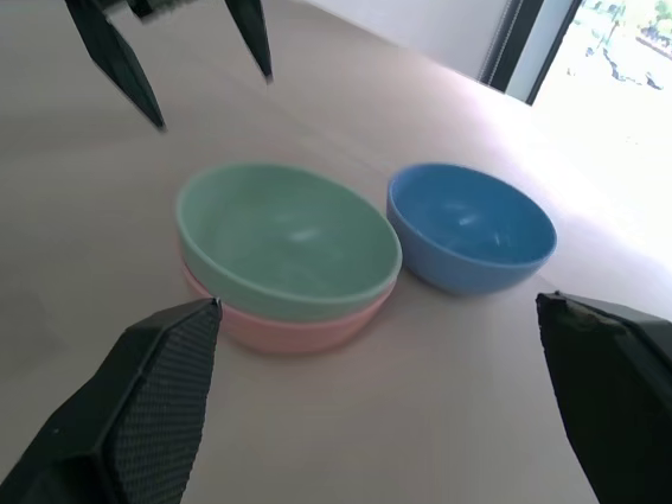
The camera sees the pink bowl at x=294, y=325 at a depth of 9.6 inches.
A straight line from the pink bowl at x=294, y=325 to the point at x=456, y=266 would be 4.8 inches long.
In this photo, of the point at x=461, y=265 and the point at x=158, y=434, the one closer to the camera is the point at x=158, y=434.
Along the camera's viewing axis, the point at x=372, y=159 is 18.7 inches out.
